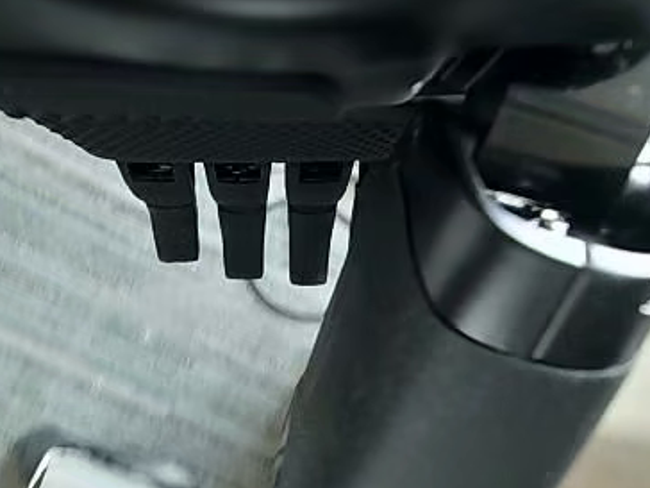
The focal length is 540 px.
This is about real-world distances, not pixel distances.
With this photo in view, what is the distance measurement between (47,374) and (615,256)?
60.3 cm

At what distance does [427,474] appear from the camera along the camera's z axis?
7.4cm

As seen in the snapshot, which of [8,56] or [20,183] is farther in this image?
[20,183]

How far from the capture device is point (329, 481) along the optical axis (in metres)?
0.081

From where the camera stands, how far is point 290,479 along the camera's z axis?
0.297 feet

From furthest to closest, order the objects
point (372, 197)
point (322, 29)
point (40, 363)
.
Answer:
1. point (40, 363)
2. point (372, 197)
3. point (322, 29)

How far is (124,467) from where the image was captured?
1.847ft

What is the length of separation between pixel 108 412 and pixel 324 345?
0.558 meters

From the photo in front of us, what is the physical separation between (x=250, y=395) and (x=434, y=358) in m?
0.578

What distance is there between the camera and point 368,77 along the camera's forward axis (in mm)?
54

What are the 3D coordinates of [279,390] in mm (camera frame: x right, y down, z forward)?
(-53, 171, 624)

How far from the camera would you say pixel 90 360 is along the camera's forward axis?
56.5 cm

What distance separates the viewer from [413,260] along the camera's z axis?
6.6cm

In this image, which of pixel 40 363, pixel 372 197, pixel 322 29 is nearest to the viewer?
pixel 322 29

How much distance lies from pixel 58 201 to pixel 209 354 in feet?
0.775

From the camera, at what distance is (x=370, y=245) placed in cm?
7.4

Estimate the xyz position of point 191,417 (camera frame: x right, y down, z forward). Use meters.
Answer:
(-0.148, 0.193, 0.590)

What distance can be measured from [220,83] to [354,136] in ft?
0.116

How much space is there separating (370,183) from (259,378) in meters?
0.572

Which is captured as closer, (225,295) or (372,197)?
(372,197)

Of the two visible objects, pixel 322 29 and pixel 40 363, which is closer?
pixel 322 29

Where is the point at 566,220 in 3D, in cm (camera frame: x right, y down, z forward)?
(2.8, -0.3, 6.5)

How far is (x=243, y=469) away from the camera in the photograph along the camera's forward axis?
0.601m
